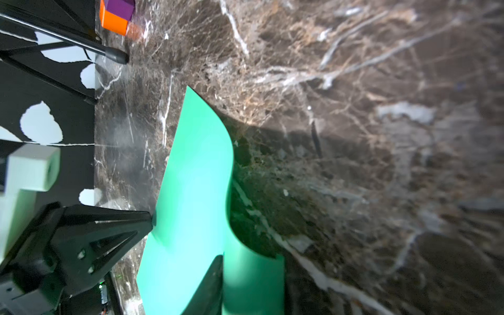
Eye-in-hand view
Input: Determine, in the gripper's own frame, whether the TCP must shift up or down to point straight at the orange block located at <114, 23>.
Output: up
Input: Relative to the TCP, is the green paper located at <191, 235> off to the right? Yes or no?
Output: No
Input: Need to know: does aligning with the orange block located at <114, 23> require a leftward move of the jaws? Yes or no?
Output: Yes
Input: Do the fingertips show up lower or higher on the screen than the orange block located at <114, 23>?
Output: Lower
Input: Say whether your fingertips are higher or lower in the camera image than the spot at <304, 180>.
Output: Lower
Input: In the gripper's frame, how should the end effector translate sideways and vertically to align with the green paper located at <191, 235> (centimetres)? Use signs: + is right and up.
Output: -4.9, -3.2
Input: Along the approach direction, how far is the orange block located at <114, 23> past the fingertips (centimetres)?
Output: 25.3
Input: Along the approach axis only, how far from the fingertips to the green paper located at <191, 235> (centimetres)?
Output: 4.6
